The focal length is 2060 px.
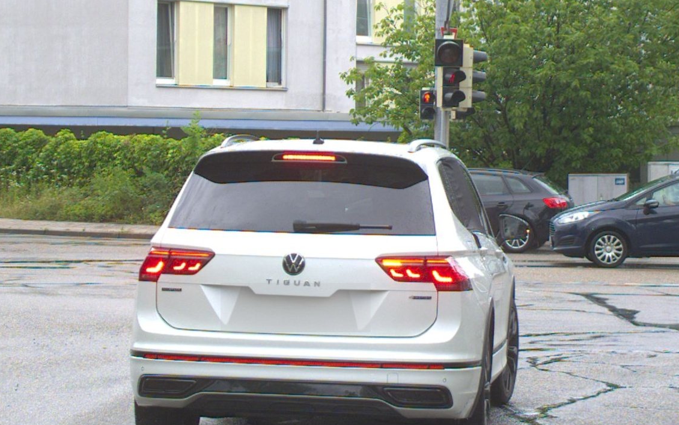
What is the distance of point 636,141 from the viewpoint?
39892 millimetres

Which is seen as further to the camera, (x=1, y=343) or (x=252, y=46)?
(x=252, y=46)

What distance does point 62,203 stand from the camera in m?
45.6

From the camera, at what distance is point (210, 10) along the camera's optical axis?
5493cm

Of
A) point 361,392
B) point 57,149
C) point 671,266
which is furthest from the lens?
point 57,149

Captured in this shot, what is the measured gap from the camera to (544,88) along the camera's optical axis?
38.8 metres

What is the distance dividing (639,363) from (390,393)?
24.6 ft

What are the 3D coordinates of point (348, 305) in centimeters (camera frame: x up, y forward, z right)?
(-43, 963, 4)

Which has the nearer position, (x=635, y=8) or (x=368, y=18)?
(x=635, y=8)

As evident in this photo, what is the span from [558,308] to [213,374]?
1265 centimetres

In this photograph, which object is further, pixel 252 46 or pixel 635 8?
pixel 252 46

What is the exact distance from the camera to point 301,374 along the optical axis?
9.50 meters

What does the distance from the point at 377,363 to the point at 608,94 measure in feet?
97.8

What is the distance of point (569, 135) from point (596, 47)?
6.36ft

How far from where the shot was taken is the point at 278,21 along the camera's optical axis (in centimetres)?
5667

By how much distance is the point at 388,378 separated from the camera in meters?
9.51

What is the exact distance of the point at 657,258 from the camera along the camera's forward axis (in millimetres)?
30127

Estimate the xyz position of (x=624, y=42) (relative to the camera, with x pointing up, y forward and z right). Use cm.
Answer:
(353, 4315, 597)

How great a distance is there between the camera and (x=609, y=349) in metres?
17.7

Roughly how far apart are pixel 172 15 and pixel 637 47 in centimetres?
1802

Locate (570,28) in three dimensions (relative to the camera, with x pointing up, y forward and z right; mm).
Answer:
(3379, 38092, 4277)

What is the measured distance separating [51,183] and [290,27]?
12290mm

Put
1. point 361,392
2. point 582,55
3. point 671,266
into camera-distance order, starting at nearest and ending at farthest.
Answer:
point 361,392 < point 671,266 < point 582,55
